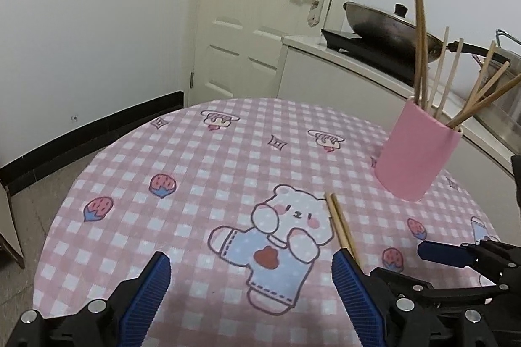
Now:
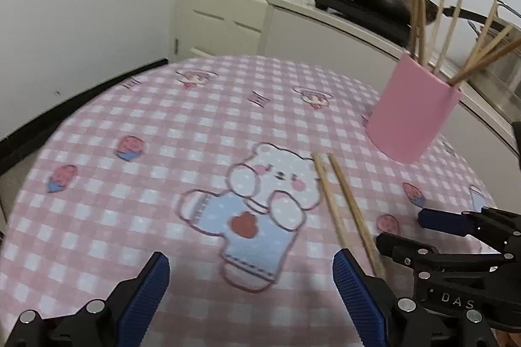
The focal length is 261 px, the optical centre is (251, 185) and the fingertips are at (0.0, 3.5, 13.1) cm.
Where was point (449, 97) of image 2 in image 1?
[450, 139]
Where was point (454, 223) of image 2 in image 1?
[454, 255]
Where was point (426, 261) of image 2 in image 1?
[422, 297]
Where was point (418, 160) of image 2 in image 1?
[422, 197]
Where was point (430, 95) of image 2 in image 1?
[432, 138]
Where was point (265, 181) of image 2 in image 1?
[285, 219]
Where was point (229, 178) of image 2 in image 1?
[252, 216]
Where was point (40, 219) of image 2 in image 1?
[77, 244]
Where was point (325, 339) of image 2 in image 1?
out of view
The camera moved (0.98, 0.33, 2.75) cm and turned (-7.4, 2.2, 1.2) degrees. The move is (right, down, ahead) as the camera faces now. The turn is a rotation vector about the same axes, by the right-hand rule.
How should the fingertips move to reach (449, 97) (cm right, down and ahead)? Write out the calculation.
Match in image 1: (450, 139)
Lens distortion: too large to triangulate
Depth ≈ 18.7 cm
Right of the camera ≈ 19.1 cm
Down from the camera ≈ -8.6 cm
From the fingertips = (right, down, depth) - fingertips = (19.1, -8.6, 18.7) - (0.0, 3.5, 13.1) = (19.1, -12.1, 5.6) cm
Between the fingers? no
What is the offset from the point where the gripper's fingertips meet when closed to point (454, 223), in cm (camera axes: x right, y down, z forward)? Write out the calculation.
Match in image 1: (454, 255)
Lens distortion: too large to triangulate
Depth ≈ 17.1 cm
Right of the camera ≈ 17.3 cm
Down from the camera ≈ 3.2 cm
From the fingertips = (right, down, depth) - fingertips = (17.3, 3.2, 17.1) - (0.0, 3.5, 13.1) = (17.3, -0.3, 4.0) cm
Between the fingers? no
